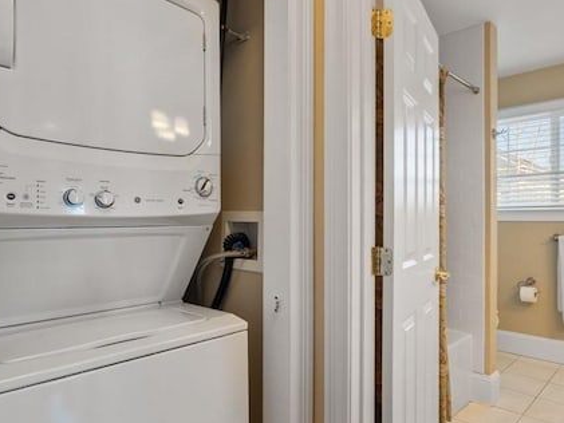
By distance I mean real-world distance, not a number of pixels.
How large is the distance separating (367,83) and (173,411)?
1.03 m

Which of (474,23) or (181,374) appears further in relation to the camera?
(474,23)

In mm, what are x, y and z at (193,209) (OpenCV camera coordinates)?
(-252, -4, 1250)

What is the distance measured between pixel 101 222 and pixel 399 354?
968mm

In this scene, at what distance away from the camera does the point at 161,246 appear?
4.23 feet

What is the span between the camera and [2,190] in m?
0.96

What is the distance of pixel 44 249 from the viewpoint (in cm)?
110

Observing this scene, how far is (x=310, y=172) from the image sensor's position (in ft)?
4.05

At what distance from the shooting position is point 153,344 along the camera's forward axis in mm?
1017

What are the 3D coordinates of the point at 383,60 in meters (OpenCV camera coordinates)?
(0.32, -0.46, 1.27)

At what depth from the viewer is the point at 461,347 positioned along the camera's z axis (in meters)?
2.35

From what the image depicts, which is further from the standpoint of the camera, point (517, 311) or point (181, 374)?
point (517, 311)

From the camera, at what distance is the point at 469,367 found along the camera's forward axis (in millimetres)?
2397

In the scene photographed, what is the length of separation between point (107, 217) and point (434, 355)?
1.34 metres

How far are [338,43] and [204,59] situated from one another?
412 millimetres

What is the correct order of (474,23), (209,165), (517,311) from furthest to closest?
(517,311), (474,23), (209,165)

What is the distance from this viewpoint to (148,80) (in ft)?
3.91

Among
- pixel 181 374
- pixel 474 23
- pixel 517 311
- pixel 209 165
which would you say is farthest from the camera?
pixel 517 311

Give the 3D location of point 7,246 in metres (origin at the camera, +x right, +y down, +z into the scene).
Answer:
(-0.64, 0.09, 1.05)

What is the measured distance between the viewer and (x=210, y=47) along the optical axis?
1.34 metres

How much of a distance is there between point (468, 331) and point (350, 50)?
2044mm

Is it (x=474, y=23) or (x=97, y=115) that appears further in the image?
(x=474, y=23)

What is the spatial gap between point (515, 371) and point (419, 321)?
1.97 metres
